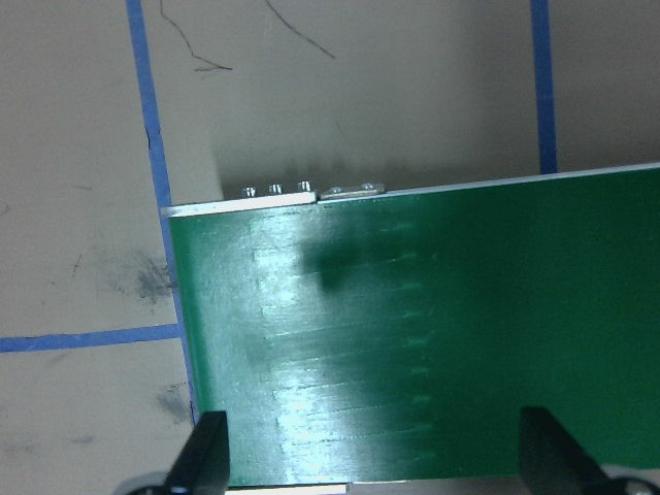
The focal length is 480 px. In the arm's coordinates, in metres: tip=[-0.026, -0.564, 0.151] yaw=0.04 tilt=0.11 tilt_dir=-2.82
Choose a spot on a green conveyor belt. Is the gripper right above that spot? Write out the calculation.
Green conveyor belt: pixel (374, 337)
Going straight down, the gripper lands at: (374, 339)
Error right in the picture ≈ 0.000 m
Error up in the picture ≈ 0.001 m
Picture right, in the arm's axes = (cos(yaw), sin(yaw)) = (cos(0.04), sin(0.04)) = (0.999, 0.040)
Picture up, in the arm's axes = (-sin(yaw), cos(yaw)) = (-0.040, 0.999)
Move = error right × picture right + error up × picture up = 0.000 × (0.999, 0.040) + 0.001 × (-0.040, 0.999) = (0.000, 0.001) m
Goal = tip + move = (-0.026, -0.564) + (0.000, 0.001) = (-0.026, -0.563) m
Distance to move = √(0.000² + 0.001²) = 0.001 m
Lined up (within 0.02 m)? 0.001 < 0.02, so yes
